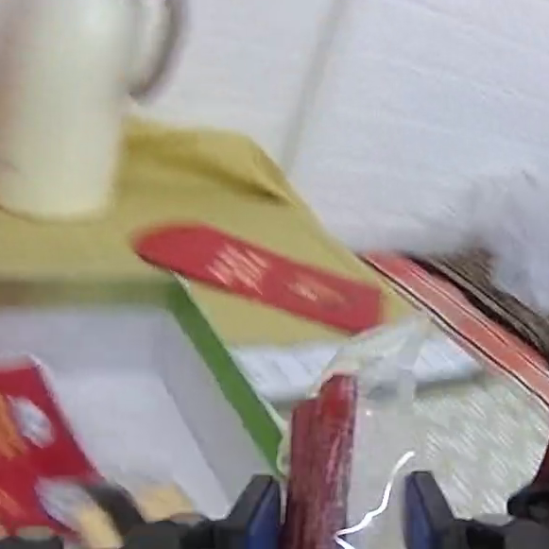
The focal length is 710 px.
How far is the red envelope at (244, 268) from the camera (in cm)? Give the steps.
Physical span ~ 23.3 cm
Endpoints: (142, 232), (383, 319)
Span in pixels = sqrt((383 - 142)**2 + (319 - 232)**2) = 256 px
Depth = focal length * physical span / span in pixels = 710 * 23.3 / 256 = 64.6 cm
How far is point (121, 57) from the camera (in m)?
0.553
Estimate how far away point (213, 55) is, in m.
0.722
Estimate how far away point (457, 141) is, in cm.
101.2
